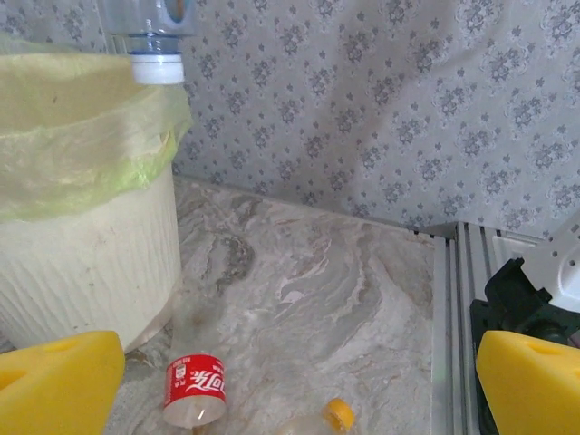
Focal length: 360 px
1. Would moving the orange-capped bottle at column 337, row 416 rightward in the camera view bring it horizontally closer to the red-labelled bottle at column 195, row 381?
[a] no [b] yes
[a]
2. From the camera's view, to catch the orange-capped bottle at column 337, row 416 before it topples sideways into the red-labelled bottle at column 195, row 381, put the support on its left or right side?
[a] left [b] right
[a]
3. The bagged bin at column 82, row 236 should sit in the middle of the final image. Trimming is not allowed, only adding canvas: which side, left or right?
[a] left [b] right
[a]
